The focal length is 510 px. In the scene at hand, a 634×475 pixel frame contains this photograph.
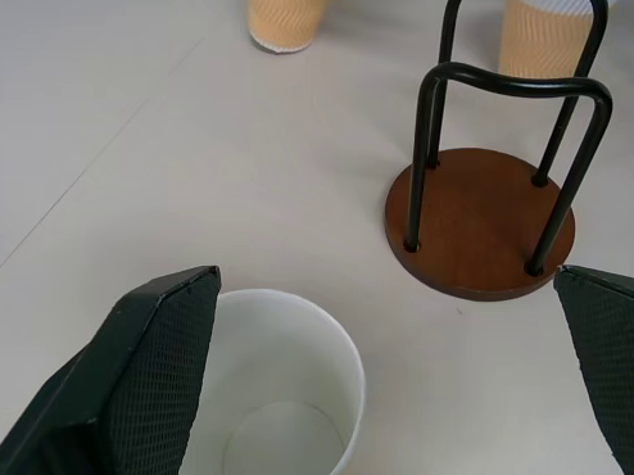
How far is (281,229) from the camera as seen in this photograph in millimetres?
297

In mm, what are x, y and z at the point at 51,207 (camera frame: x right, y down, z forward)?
(-166, -19, 321)

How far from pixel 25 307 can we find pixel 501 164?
28.6cm

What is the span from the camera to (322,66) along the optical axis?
1.271 feet

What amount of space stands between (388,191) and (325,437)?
148 mm

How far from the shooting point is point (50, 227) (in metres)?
0.311

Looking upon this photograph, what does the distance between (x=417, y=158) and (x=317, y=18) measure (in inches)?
8.58

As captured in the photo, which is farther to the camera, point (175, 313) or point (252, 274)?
point (252, 274)

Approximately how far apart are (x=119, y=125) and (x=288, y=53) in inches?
5.46

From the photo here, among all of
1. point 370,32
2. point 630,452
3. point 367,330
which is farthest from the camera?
point 370,32

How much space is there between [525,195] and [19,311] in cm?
29.1

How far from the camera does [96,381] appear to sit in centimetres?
6.3

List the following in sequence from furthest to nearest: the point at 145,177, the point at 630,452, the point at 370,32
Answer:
the point at 370,32, the point at 145,177, the point at 630,452

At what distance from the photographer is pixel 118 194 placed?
1.060ft

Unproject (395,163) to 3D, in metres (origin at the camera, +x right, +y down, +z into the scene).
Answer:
(0.050, -0.047, 0.321)

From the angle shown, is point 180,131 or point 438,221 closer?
point 438,221

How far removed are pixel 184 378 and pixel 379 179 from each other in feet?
0.808

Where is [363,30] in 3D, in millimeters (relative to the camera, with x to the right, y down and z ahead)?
(38, -168, 409)

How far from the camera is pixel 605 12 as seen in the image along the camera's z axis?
21.0 cm

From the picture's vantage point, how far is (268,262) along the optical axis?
0.284 meters

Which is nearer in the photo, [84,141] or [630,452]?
[630,452]

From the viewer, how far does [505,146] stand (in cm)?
32.4

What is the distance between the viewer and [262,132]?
34.7cm
